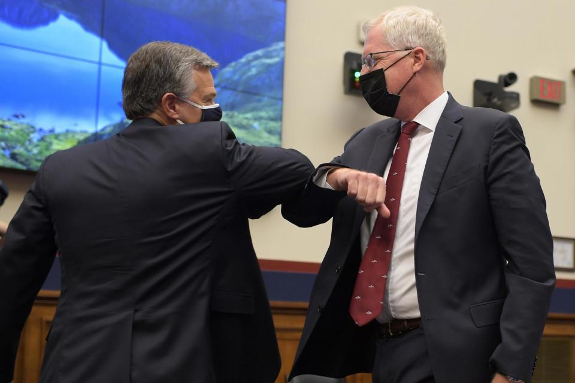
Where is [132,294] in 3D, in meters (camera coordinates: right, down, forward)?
(-0.37, 0.25, 1.64)

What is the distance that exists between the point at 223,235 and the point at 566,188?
446cm

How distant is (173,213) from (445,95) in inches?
35.5

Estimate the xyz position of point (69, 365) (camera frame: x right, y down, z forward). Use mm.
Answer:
(-518, 414, 1632)

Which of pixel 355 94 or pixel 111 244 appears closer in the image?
pixel 111 244

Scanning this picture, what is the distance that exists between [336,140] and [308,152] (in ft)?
0.82

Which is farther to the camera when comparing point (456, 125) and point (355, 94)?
point (355, 94)

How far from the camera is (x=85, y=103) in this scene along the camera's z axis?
3.91 metres

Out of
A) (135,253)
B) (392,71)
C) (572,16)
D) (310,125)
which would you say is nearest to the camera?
(135,253)

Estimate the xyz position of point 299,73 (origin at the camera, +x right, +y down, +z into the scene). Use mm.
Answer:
(81, -812, 4730)

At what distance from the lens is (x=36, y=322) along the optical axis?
3.62 meters

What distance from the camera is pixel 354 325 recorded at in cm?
197

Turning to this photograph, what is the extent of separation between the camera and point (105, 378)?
1590mm

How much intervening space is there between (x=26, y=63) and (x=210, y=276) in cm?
259

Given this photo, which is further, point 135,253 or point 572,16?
point 572,16

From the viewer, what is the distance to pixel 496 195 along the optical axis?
5.67 feet

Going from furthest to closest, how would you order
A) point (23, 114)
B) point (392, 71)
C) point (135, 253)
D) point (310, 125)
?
1. point (310, 125)
2. point (23, 114)
3. point (392, 71)
4. point (135, 253)

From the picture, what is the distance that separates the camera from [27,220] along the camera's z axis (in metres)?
1.80

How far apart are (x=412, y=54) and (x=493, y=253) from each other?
66cm

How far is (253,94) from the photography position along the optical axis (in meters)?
4.45

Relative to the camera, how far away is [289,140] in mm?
4621

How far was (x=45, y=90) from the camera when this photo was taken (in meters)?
3.80

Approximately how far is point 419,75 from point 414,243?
55 cm
